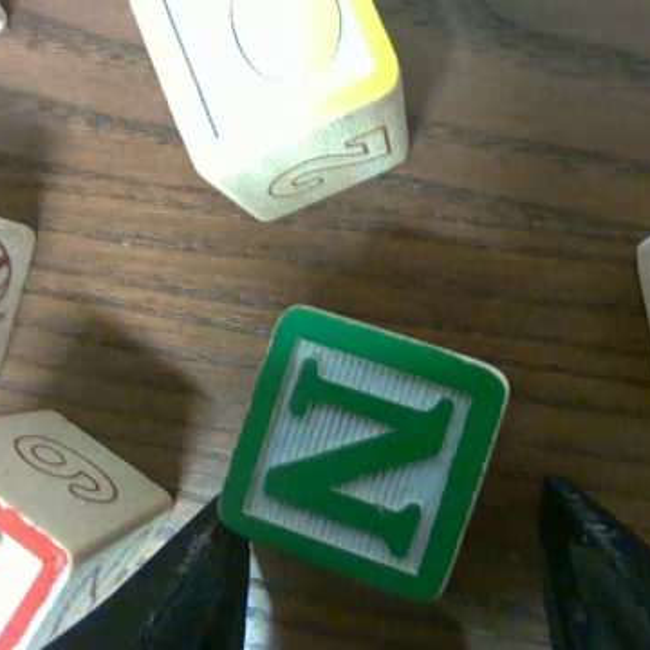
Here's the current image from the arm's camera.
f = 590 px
Input: Looking at the green block, how wide is it?
[A] 0.7 inches
[B] 1.2 inches
Output: [B]
Input: Give me the range from the camera to the green block.
[A] 5.9 inches
[B] 11.9 inches
[C] 24.0 inches
[D] 2.9 inches
Output: [D]
